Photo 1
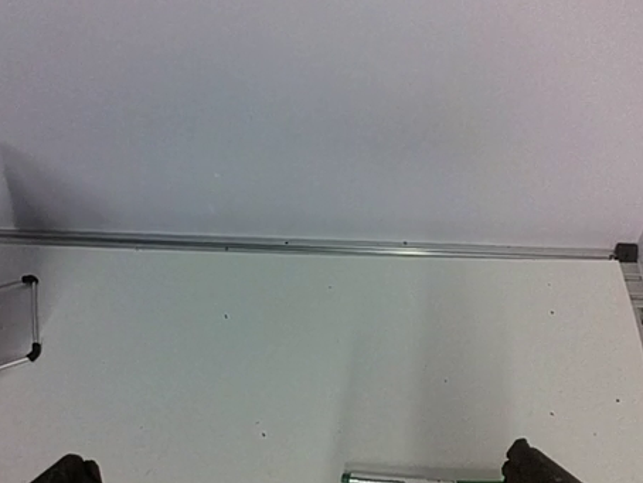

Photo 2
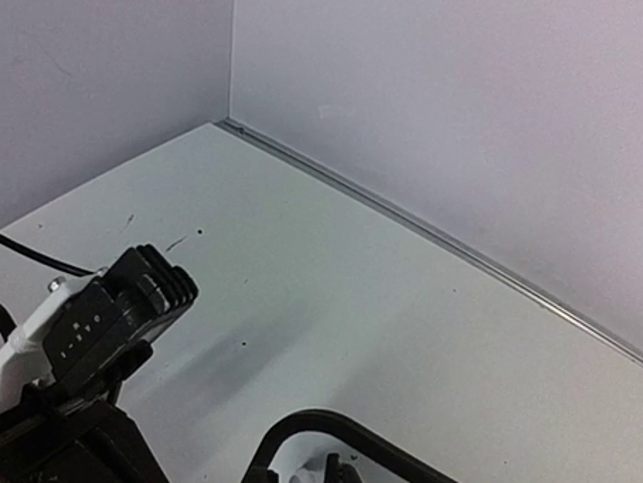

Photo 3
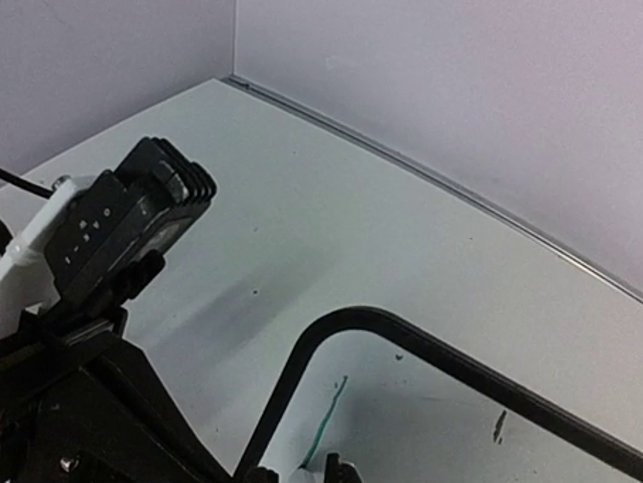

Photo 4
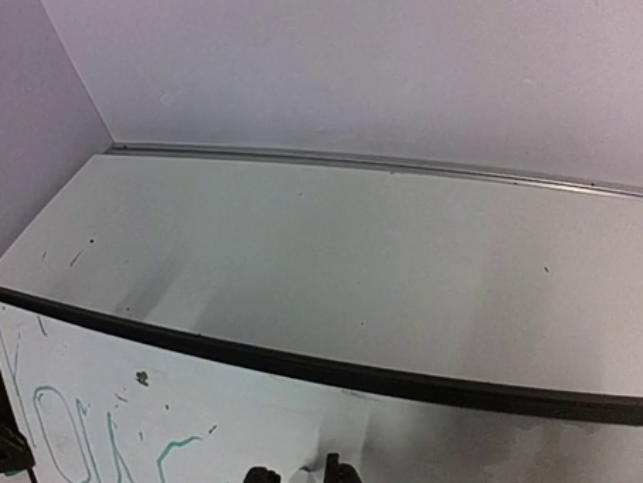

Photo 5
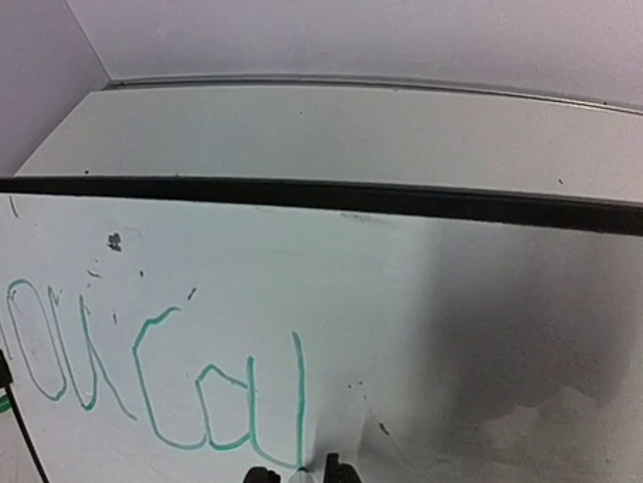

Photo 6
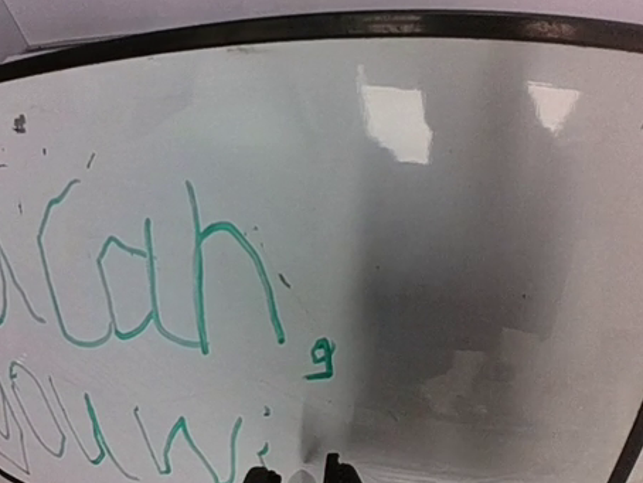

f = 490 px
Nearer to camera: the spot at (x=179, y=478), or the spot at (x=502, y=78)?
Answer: The spot at (x=502, y=78)
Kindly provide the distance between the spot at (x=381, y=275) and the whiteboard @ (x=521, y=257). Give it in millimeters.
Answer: 31 millimeters
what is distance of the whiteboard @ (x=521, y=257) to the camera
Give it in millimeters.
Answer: 98 millimeters
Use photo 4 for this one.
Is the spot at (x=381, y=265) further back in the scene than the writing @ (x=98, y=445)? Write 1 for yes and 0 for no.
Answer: 1
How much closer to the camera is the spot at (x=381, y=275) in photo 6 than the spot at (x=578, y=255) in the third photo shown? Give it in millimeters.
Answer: 364 millimeters
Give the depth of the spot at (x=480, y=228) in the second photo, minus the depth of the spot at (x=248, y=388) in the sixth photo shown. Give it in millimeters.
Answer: 383 millimeters
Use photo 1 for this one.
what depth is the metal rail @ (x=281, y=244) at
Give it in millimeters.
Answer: 632 millimeters
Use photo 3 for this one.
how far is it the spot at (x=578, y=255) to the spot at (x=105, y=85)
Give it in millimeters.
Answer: 557 millimeters
